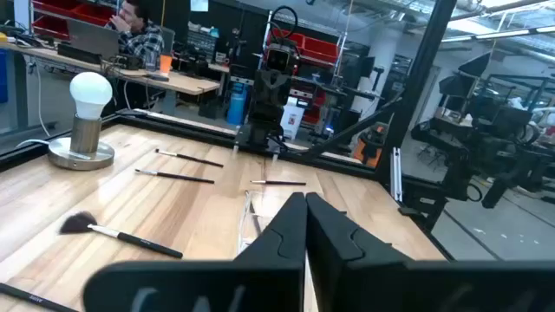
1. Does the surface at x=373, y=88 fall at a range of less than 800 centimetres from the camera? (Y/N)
Y
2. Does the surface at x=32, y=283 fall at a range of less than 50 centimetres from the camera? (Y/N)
Y
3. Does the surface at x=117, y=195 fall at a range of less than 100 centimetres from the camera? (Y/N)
Y
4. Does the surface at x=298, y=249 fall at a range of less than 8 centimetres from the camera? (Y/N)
Y
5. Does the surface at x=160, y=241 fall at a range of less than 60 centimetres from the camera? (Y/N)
Y
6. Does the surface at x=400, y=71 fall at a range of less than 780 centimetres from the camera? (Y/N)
Y
